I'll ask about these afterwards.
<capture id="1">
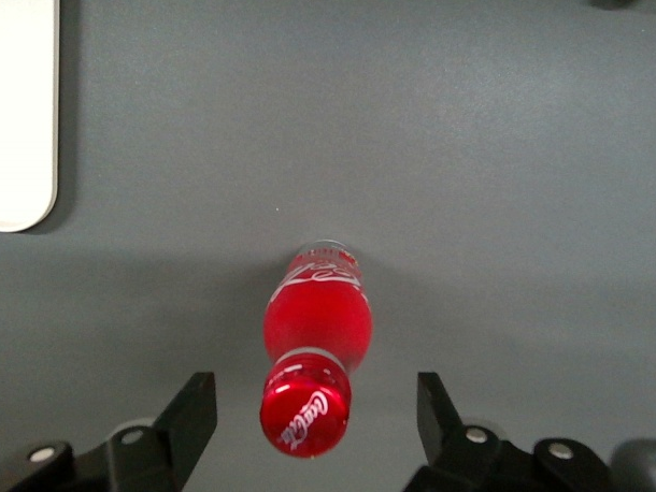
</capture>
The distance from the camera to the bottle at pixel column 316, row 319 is 6.5 inches.
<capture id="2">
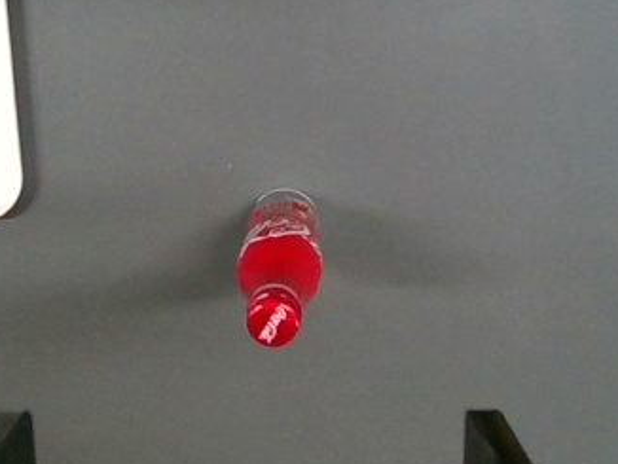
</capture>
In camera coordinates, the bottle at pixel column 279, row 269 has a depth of 16.2 inches.
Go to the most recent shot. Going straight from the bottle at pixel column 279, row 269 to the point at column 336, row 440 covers 9.7 inches.
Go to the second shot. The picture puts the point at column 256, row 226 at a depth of 18.5 inches.
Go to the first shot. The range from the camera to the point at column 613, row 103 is 11.1 inches.
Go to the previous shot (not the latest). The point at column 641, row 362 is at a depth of 12.4 inches.
